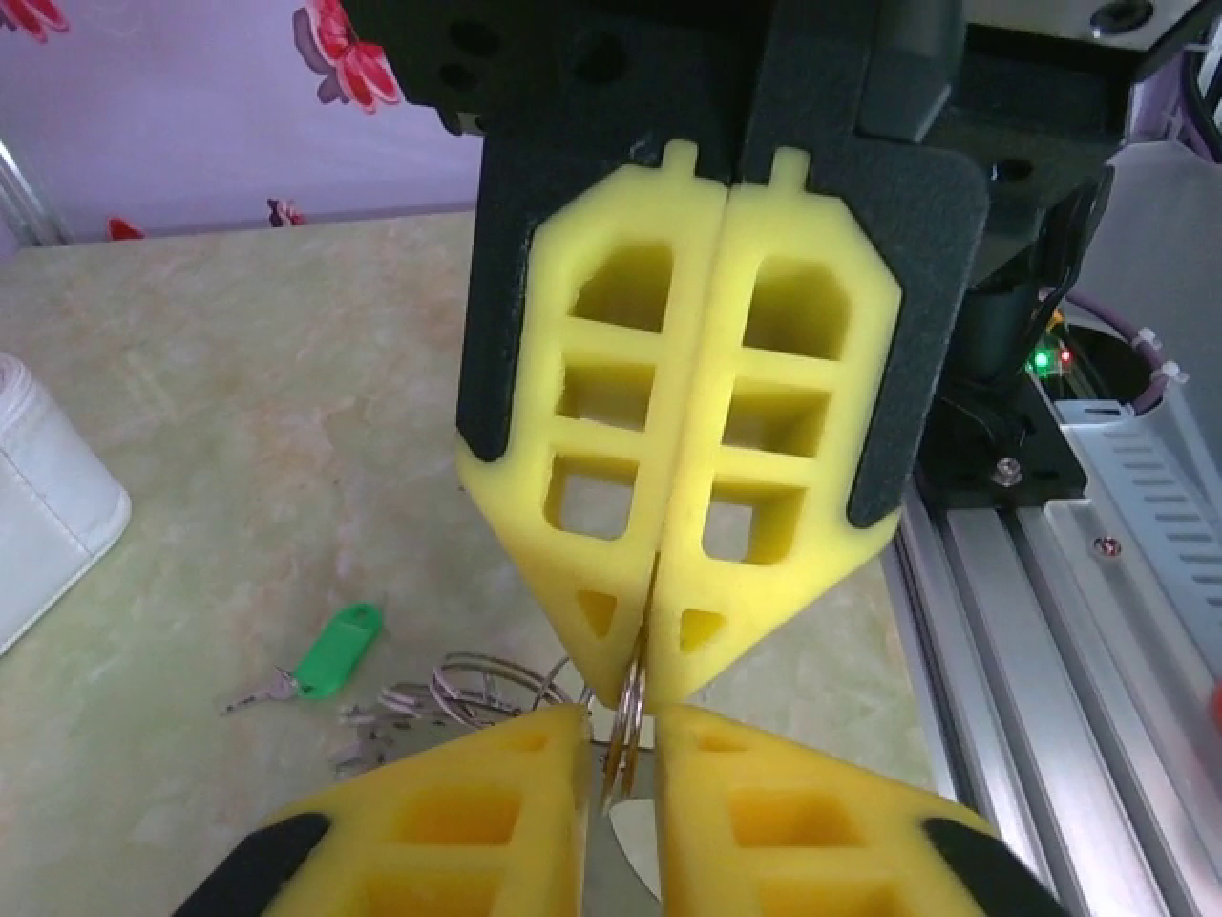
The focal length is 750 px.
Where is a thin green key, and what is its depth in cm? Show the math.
Location: (350, 631)
Opposite edges: (304, 697), (372, 604)
Size in the image = √((372 − 304)² + (697 − 604)²) = 115 px
True size ≈ 4.7 cm
Depth = focal length × true size / size in the image = 750 × 4.7 / 115 = 30.7 cm
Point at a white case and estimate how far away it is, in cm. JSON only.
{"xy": [65, 511], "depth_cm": 35.2}
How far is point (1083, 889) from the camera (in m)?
0.23
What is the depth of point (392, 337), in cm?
50.4
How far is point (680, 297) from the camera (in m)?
0.08
